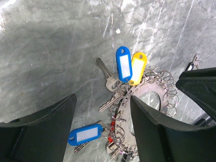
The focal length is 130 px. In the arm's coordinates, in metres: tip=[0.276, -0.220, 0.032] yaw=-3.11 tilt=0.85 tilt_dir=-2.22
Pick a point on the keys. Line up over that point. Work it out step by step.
Keys: at (108, 84)
Where the gripper would land: (93, 92)
Offset right in the image ≈ 0.023 m
Offset up in the image ≈ 0.006 m
Image right, in the arm's axes = (cos(yaw), sin(yaw)) = (cos(-3.11), sin(-3.11)) = (-1.000, -0.032)
Image up, in the arm's axes = (-sin(yaw), cos(yaw)) = (0.032, -1.000)
Move = offset right * image right + offset up * image up = 0.023 * (-1.000, -0.032) + 0.006 * (0.032, -1.000) = (-0.023, -0.007) m
Goal = tip + move = (0.276, -0.220) + (-0.023, -0.007) = (0.253, -0.227) m
Distance to move = sqrt((-0.023)^2 + (-0.007)^2) = 0.024 m
Lined up before the move (within 0.02 m)? 0.024 >= 0.02, so no
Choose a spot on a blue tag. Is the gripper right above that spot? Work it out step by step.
Blue tag: at (124, 64)
Where the gripper would land: (93, 92)
Offset right in the image ≈ 0.043 m
Offset up in the image ≈ 0.033 m
Image right, in the arm's axes = (cos(yaw), sin(yaw)) = (cos(-3.11), sin(-3.11)) = (-1.000, -0.032)
Image up, in the arm's axes = (-sin(yaw), cos(yaw)) = (0.032, -1.000)
Move = offset right * image right + offset up * image up = 0.043 * (-1.000, -0.032) + 0.033 * (0.032, -1.000) = (-0.042, -0.034) m
Goal = tip + move = (0.276, -0.220) + (-0.042, -0.034) = (0.234, -0.254) m
Distance to move = sqrt((-0.042)^2 + (-0.034)^2) = 0.054 m
Lined up (within 0.02 m)? 0.054 >= 0.02, so no
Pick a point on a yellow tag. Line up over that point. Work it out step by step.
Yellow tag: at (138, 68)
Where the gripper would land: (93, 92)
Offset right in the image ≈ 0.068 m
Offset up in the image ≈ 0.026 m
Image right, in the arm's axes = (cos(yaw), sin(yaw)) = (cos(-3.11), sin(-3.11)) = (-1.000, -0.032)
Image up, in the arm's axes = (-sin(yaw), cos(yaw)) = (0.032, -1.000)
Move = offset right * image right + offset up * image up = 0.068 * (-1.000, -0.032) + 0.026 * (0.032, -1.000) = (-0.067, -0.028) m
Goal = tip + move = (0.276, -0.220) + (-0.067, -0.028) = (0.209, -0.248) m
Distance to move = sqrt((-0.067)^2 + (-0.028)^2) = 0.073 m
Lined up before the move (within 0.02 m)? 0.073 >= 0.02, so no
